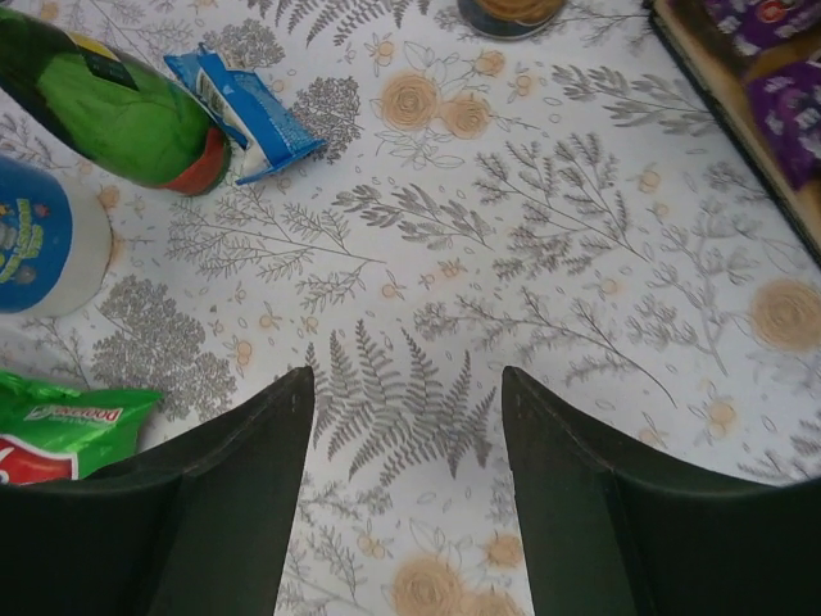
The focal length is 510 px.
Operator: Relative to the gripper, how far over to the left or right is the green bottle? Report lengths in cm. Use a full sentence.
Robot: Laterally, the green bottle lies away from the gripper tips by 15.4 cm left.
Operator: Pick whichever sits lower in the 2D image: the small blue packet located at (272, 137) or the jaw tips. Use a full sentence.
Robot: In the 2D image, the jaw tips appear lower than the small blue packet located at (272, 137).
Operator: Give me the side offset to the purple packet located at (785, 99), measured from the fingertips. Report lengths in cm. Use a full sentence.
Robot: I need to move sideways to line up with the purple packet located at (785, 99), and the move is 18.9 cm right.
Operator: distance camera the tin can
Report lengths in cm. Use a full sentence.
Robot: In camera coordinates, the tin can has a depth of 30.3 cm.
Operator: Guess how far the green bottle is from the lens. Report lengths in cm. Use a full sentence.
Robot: The range from the camera to the green bottle is 26.9 cm.
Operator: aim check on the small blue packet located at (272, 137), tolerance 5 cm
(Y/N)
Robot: N
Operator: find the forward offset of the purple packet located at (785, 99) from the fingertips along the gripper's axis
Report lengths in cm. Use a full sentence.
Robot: The remaining forward travel before the fingers are even with the purple packet located at (785, 99) is 16.3 cm.
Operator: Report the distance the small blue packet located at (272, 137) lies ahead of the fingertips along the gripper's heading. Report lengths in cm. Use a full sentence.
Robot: In the gripper's forward direction, the gap from the tips to the small blue packet located at (272, 137) measures 21.0 cm.
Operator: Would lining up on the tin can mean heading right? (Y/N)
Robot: Y
